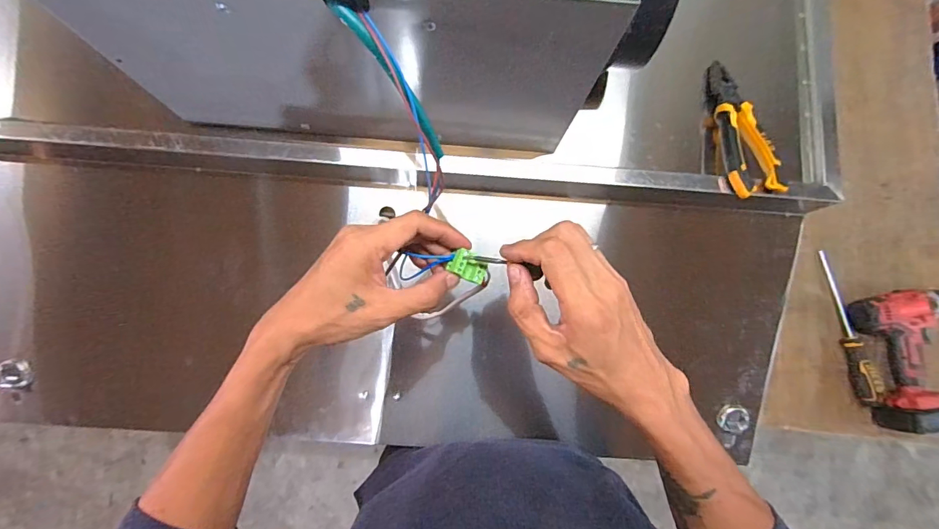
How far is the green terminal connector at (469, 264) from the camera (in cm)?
34.7
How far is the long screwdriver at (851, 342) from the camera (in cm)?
69.7
